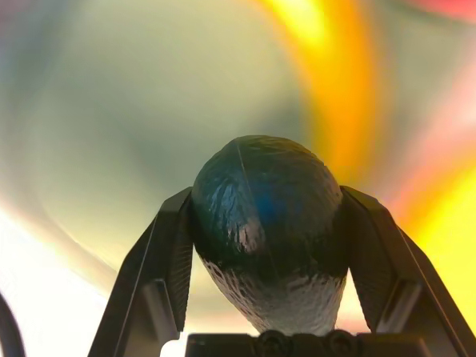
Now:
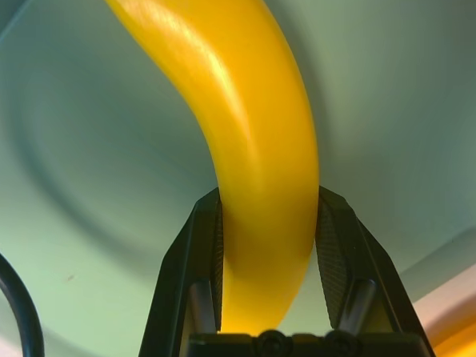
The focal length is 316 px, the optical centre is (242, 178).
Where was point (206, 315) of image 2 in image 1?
on the gripper
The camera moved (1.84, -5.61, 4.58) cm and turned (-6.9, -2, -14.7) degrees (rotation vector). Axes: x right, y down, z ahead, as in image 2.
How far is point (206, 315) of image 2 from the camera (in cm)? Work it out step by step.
Match in image 1: it moves with the camera, so can't triangulate
Estimated depth: about 8.4 cm
